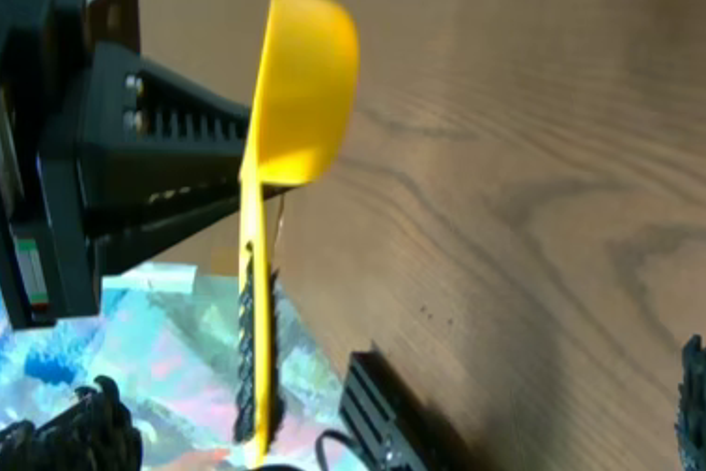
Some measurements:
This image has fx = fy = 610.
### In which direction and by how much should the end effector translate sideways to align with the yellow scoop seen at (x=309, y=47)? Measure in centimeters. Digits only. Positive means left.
2.2

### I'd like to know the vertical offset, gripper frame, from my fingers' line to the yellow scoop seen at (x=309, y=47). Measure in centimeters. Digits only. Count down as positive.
-4.0

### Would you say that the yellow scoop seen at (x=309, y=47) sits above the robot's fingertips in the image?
yes

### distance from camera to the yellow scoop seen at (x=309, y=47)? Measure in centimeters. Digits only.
17.6

